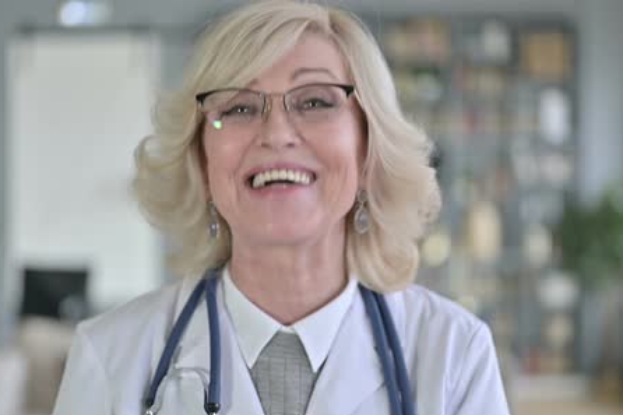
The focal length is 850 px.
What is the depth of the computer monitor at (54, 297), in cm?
441.0
